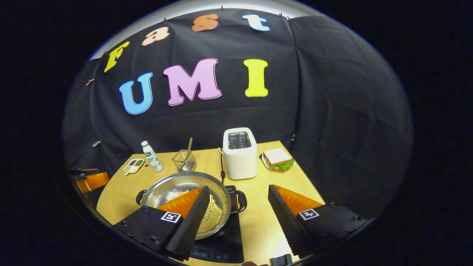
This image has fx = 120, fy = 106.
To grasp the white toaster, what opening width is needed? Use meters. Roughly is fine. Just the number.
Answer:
0.12
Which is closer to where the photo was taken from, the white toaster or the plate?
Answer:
white toaster
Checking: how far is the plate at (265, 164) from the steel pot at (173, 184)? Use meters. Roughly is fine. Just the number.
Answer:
0.40
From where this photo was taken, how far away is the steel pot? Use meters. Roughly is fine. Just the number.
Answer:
0.34
